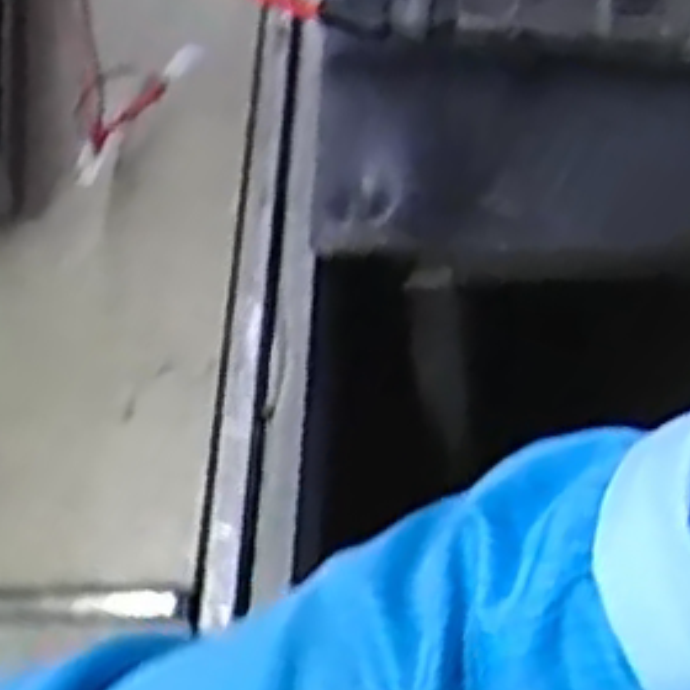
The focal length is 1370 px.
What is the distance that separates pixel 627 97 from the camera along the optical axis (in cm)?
69.3

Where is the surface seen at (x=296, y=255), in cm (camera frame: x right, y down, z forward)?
(-2.4, -4.7, 71.4)

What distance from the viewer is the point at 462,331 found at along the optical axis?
777 mm

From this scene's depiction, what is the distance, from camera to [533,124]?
0.707m

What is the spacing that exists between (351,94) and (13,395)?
24.6 centimetres

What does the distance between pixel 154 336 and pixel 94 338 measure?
0.029 m

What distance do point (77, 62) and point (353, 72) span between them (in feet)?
0.488

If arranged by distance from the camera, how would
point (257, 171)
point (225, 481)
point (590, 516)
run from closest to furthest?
point (590, 516) → point (225, 481) → point (257, 171)

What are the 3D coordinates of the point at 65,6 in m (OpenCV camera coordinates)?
(-0.142, -0.173, 0.707)

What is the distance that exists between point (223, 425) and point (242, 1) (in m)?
0.242

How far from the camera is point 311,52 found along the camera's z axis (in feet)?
2.522

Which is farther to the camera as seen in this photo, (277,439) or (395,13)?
(395,13)

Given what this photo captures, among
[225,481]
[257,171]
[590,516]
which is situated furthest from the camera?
[257,171]

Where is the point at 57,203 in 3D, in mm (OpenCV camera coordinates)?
(-157, -78, 765)

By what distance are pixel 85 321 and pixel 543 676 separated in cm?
40.1

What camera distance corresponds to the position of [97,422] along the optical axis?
2.189 feet

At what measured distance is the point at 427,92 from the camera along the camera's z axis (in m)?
0.746

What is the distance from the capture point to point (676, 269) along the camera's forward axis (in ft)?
2.348

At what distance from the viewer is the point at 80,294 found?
0.717 meters

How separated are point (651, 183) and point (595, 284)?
7.0 cm

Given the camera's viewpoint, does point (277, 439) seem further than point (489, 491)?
Yes

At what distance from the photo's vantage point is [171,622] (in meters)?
0.634
